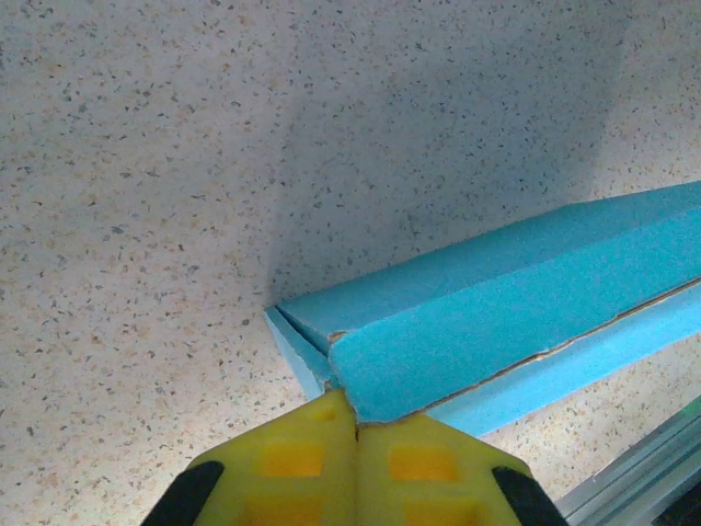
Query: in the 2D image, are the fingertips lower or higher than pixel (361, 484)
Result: higher
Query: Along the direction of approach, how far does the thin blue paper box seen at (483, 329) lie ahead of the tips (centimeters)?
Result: approximately 1.1 cm
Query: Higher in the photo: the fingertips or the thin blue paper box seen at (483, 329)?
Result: the thin blue paper box seen at (483, 329)
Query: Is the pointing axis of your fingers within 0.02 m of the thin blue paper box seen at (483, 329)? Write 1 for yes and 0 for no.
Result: 0
